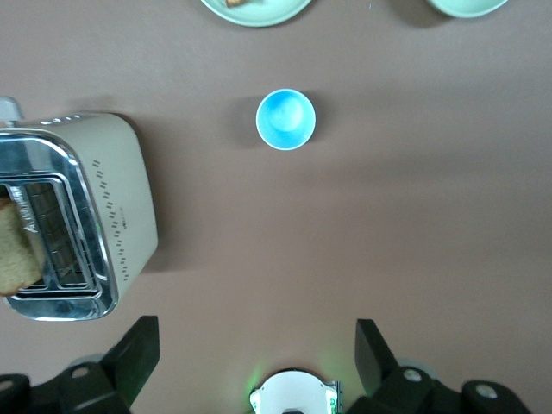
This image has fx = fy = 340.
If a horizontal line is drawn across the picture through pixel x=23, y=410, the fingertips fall above it.
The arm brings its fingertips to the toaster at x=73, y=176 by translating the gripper 0.214 meters to the left, 0.082 meters up and 0.205 meters forward.
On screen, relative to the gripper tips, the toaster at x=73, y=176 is higher.
